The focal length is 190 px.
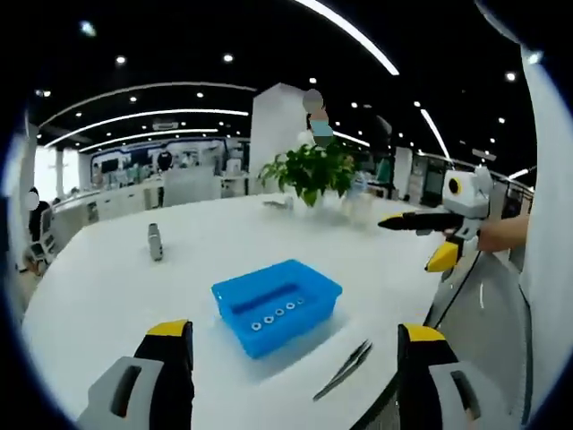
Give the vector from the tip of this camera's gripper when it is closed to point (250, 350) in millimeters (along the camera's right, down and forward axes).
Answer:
(-60, 84, 77)

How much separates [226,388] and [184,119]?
222.45 inches

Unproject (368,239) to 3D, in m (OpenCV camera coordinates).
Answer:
(0.250, 0.022, 0.625)

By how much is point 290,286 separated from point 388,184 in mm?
1685

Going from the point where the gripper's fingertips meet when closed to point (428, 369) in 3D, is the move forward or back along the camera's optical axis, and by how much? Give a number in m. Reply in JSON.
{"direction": "back", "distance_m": 0.068}

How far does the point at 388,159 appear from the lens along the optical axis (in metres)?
1.487

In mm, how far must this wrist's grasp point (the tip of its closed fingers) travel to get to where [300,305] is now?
205

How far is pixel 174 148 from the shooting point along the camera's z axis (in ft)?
12.838

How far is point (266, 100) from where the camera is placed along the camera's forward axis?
2.768 m

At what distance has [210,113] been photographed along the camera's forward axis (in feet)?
12.930

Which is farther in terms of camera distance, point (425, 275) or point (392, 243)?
point (392, 243)

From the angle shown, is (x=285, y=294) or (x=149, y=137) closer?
(x=285, y=294)

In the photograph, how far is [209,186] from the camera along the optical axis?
1.578 metres

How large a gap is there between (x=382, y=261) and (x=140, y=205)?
2.609m

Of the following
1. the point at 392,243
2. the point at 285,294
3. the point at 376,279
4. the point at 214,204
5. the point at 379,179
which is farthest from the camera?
the point at 379,179

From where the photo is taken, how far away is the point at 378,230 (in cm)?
72.5

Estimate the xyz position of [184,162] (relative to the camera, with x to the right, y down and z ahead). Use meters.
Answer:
(-2.995, -1.897, 4.173)

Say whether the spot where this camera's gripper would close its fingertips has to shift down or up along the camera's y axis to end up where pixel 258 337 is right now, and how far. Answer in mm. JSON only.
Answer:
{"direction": "down", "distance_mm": 57}

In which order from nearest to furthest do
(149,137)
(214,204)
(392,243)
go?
(392,243) < (214,204) < (149,137)

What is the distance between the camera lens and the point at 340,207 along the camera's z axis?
1059mm

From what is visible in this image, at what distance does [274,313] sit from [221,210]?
2.251 feet

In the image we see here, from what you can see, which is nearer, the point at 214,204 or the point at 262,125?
the point at 214,204

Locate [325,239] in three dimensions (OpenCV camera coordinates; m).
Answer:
(0.093, 0.020, 0.605)

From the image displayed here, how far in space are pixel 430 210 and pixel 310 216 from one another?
1.997 ft

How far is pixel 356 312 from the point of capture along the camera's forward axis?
301 mm

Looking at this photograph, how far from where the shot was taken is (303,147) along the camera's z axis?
744mm

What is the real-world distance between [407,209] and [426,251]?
85.7 centimetres
